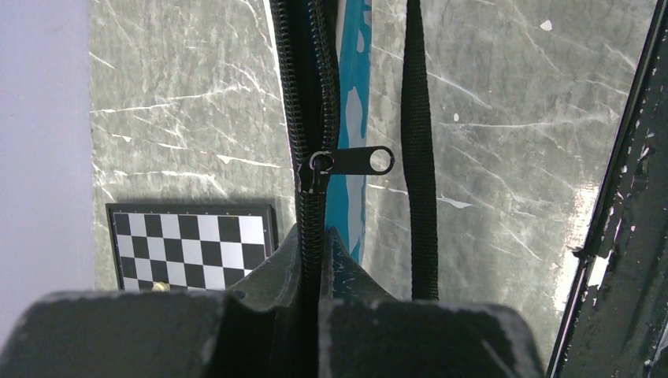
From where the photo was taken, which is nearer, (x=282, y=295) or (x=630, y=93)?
(x=282, y=295)

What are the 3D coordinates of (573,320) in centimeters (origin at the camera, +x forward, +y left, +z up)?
(32.3, -23.1, -12.4)

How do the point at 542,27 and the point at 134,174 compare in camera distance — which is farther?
the point at 134,174

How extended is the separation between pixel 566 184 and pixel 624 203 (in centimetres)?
4.6

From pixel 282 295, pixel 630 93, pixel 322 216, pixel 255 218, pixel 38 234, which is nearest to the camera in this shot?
pixel 282 295

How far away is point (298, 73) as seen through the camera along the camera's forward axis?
3.94 inches

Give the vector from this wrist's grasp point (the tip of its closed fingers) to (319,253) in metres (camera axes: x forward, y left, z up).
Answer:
(-0.045, -0.002, -0.002)

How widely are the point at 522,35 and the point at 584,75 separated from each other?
64 mm

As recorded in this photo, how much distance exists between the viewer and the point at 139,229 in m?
0.52

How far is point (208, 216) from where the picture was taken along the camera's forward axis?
0.46 metres

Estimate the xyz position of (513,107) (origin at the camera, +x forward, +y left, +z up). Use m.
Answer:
(0.318, -0.169, 0.079)

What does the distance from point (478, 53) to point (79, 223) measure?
2.164 ft

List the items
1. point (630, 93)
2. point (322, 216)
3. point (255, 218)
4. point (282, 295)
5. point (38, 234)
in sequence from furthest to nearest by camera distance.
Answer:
point (38, 234) > point (255, 218) > point (630, 93) > point (322, 216) > point (282, 295)

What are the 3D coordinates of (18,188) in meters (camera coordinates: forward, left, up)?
(0.493, 0.462, 0.004)

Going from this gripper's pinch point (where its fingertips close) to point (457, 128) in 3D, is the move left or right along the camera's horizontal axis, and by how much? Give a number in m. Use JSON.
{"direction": "right", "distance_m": 0.130}

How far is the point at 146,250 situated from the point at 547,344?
0.54 m

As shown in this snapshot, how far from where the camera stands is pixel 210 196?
479 millimetres

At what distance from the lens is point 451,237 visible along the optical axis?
0.36 m

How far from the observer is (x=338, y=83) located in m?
0.10

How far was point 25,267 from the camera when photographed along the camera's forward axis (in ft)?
1.71

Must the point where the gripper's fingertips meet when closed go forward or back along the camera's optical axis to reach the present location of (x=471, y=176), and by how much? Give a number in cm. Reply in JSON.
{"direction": "forward", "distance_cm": 19.2}

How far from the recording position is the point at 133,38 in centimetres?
49.4

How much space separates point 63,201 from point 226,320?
674 millimetres

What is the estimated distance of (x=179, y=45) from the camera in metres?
0.46

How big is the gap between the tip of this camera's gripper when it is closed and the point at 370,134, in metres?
0.24

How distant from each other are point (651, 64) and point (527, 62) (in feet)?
0.29
